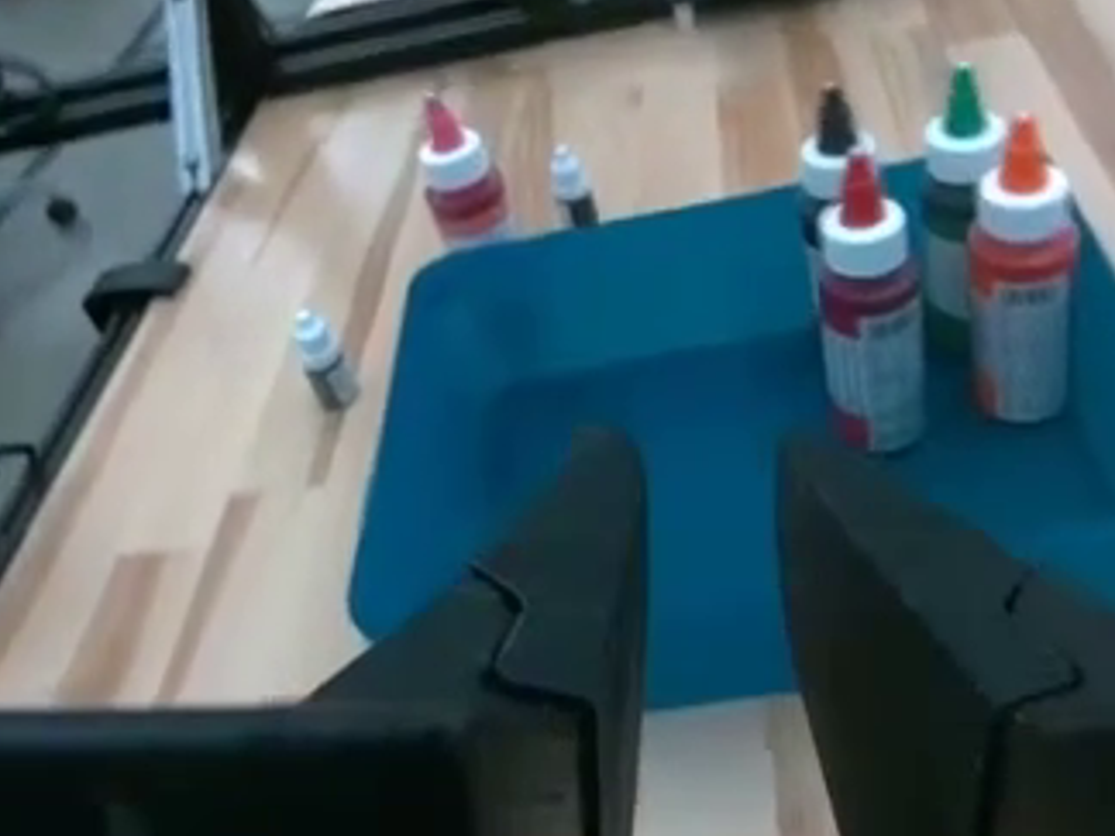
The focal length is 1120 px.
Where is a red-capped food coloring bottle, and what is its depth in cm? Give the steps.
Position in the image: (868, 273)
Edge pixels: (820, 305), (919, 299)
Size in pixels = sqrt((919 - 820)^2 + (305 - 299)^2) = 99 px
True size: about 3.2 cm
Distance from the camera = focal length * true size / size in pixels = 1120 * 3.2 / 99 = 36.2 cm
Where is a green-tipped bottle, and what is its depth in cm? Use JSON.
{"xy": [961, 129], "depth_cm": 38.7}
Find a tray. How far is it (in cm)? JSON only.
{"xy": [634, 321], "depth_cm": 47.6}
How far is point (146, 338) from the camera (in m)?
0.592
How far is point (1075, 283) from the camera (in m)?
0.377
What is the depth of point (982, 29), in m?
0.641
